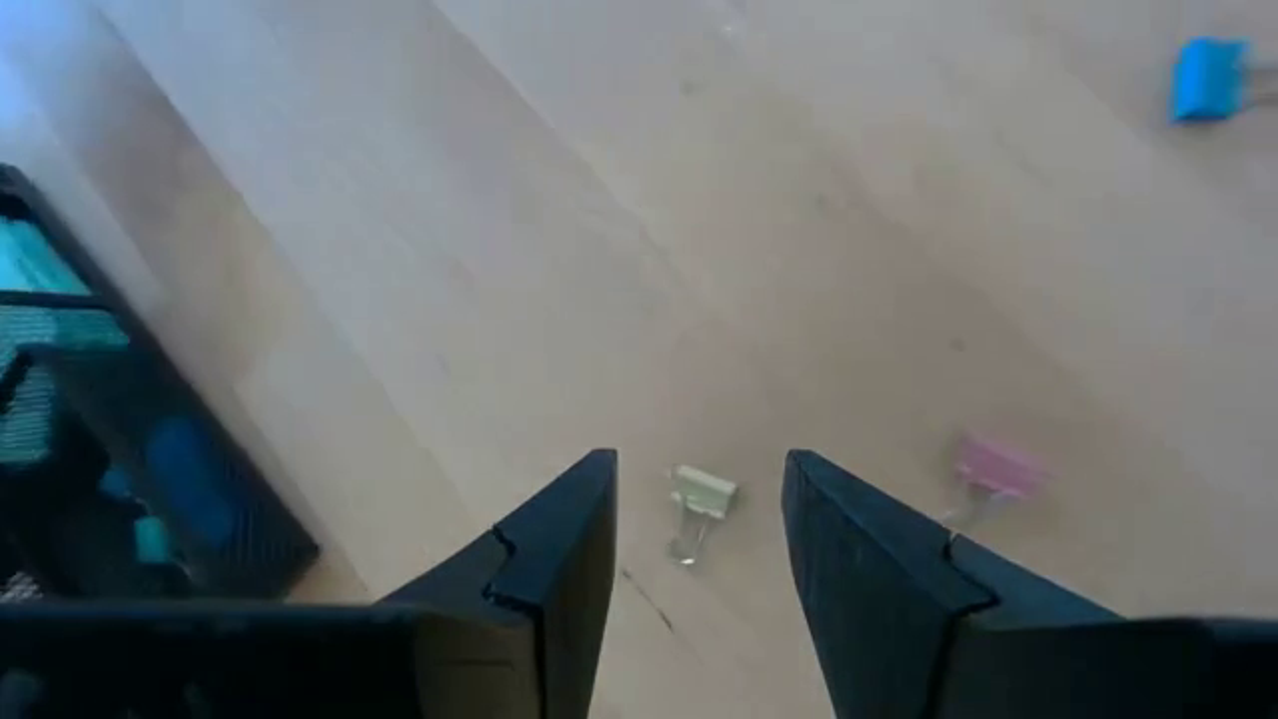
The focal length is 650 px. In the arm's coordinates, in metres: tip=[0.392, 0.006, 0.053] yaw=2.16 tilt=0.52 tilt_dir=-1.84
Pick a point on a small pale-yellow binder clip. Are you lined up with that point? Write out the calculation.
Small pale-yellow binder clip: pixel (697, 496)
Spot straight below the gripper: (765, 451)
Gap right in the image ≈ -0.018 m
Gap up in the image ≈ -0.012 m
Image right, in the arm's axes = (cos(yaw), sin(yaw)) = (cos(2.16), sin(2.16)) = (-0.556, 0.831)
Image up, in the arm's axes = (-sin(yaw), cos(yaw)) = (-0.831, -0.556)
Move = gap right · image right + gap up · image up = -0.018 · (-0.556, 0.831) + (-0.012) · (-0.831, -0.556) = (0.020, -0.008) m
Goal = tip + move = (0.392, 0.006) + (0.020, -0.008) = (0.412, -0.002) m
Distance to move = √(0.020² + (-0.008)²) = 0.022 m
Lined up (within 0.02 m)? 0.022 ≥ 0.02, so no
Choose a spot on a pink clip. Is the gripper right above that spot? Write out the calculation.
Pink clip: pixel (993, 470)
Spot straight below the gripper: (765, 451)
Gap right in the image ≈ 0.051 m
Gap up in the image ≈ -0.003 m
Image right, in the arm's axes = (cos(yaw), sin(yaw)) = (cos(2.16), sin(2.16)) = (-0.556, 0.831)
Image up, in the arm's axes = (-sin(yaw), cos(yaw)) = (-0.831, -0.556)
Move = gap right · image right + gap up · image up = 0.051 · (-0.556, 0.831) + (-0.003) · (-0.831, -0.556) = (-0.026, 0.044) m
Goal = tip + move = (0.392, 0.006) + (-0.026, 0.044) = (0.366, 0.050) m
Distance to move = √((-0.026)² + 0.044²) = 0.051 m
Lined up (within 0.02 m)? 0.051 ≥ 0.02, so no
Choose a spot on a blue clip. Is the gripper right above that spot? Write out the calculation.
Blue clip: pixel (1205, 80)
Spot straight below the gripper: (765, 451)
Gap right in the image ≈ 0.091 m
Gap up in the image ≈ 0.079 m
Image right, in the arm's axes = (cos(yaw), sin(yaw)) = (cos(2.16), sin(2.16)) = (-0.556, 0.831)
Image up, in the arm's axes = (-sin(yaw), cos(yaw)) = (-0.831, -0.556)
Move = gap right · image right + gap up · image up = 0.091 · (-0.556, 0.831) + 0.079 · (-0.831, -0.556) = (-0.116, 0.032) m
Goal = tip + move = (0.392, 0.006) + (-0.116, 0.032) = (0.276, 0.038) m
Distance to move = √((-0.116)² + 0.032²) = 0.120 m
Lined up (within 0.02 m)? 0.120 ≥ 0.02, so no
